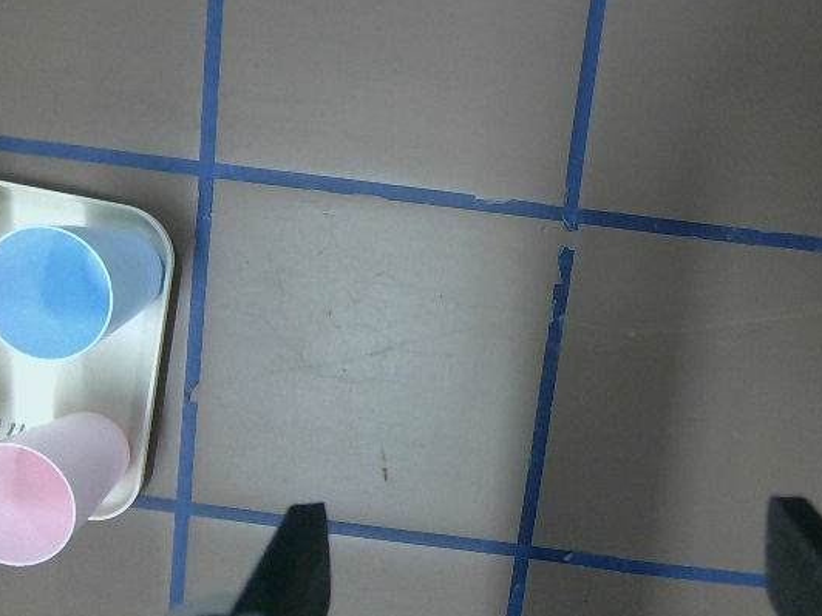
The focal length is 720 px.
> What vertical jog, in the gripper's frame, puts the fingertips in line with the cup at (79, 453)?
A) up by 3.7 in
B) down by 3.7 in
B)
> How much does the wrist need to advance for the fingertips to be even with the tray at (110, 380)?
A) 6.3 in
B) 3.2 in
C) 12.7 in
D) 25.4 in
C)
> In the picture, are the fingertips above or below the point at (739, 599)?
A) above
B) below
A)
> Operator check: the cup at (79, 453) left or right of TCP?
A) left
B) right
A)
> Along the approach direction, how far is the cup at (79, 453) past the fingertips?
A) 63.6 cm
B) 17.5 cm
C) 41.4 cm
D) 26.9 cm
D)
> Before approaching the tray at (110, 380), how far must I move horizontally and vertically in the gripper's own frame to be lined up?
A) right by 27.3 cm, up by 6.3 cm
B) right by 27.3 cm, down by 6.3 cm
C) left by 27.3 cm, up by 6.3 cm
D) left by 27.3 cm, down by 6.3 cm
D)
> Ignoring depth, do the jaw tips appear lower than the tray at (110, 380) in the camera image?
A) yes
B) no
A)
